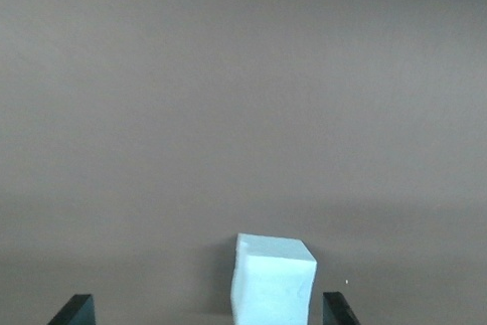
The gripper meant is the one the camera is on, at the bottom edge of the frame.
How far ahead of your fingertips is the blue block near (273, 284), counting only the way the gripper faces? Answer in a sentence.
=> Measured along the approach axis, the fingertips are short of the blue block near (273, 284) by 13.6cm.
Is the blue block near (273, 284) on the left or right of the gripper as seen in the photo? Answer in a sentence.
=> Horizontally, the blue block near (273, 284) is offset from the gripper to the right.
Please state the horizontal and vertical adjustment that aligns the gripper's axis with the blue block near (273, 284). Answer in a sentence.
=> The sideways and vertical offset from the gripper's axis to the blue block near (273, 284) is 4.0cm right and 3.7cm down.
